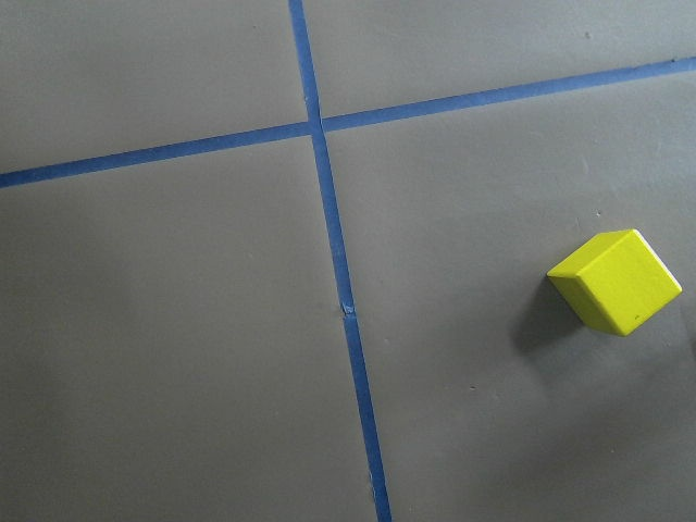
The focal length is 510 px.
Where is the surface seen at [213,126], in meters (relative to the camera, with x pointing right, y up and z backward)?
(-0.095, 0.097, -0.358)

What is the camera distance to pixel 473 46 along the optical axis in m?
0.36

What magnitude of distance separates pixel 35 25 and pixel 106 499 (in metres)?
0.34

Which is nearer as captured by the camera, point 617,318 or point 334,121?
point 617,318

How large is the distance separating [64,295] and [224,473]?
0.548 feet

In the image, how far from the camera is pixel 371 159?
0.36 m

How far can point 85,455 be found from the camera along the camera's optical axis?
13.80 inches

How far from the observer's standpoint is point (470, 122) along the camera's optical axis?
361 mm

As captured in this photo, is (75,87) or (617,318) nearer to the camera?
(617,318)

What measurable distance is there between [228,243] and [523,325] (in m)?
0.22

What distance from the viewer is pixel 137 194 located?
35.6 cm

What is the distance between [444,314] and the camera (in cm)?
35.8

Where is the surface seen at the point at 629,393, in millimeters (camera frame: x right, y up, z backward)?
(199, -92, -359)

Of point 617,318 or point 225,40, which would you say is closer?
point 617,318

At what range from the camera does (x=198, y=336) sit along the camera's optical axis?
1.161 feet

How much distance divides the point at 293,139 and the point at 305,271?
0.307 feet

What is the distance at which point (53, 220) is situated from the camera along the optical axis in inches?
13.93

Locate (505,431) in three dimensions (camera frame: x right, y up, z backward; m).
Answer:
(0.110, -0.118, -0.357)

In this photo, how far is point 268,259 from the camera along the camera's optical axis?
14.03 inches

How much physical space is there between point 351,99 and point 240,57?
8.4 centimetres

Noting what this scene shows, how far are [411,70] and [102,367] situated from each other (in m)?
0.30
